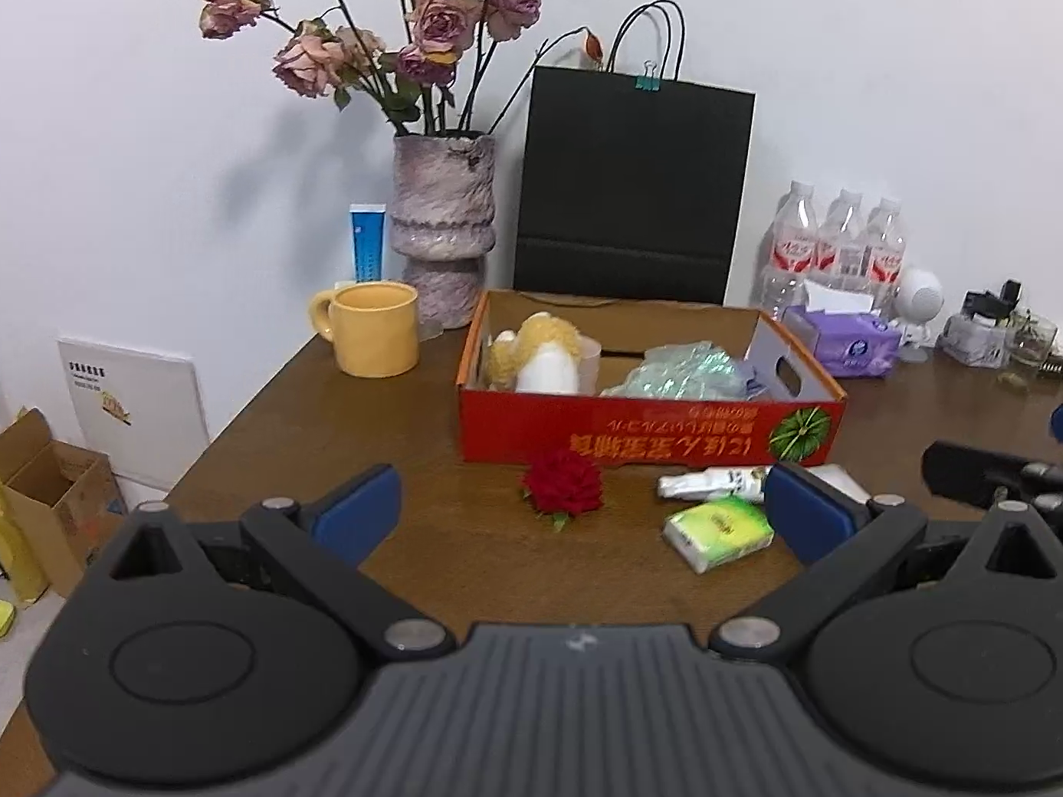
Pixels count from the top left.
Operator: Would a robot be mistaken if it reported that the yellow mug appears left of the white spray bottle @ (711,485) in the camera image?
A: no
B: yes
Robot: A
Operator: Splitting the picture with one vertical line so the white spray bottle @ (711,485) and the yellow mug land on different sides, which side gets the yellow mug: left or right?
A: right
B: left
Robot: B
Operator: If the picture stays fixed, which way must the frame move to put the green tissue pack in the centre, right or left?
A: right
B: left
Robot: A
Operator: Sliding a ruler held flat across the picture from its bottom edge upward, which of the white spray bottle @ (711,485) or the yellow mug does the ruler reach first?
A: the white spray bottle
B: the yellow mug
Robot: A
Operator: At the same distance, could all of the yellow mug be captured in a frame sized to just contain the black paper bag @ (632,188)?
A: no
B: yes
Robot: B
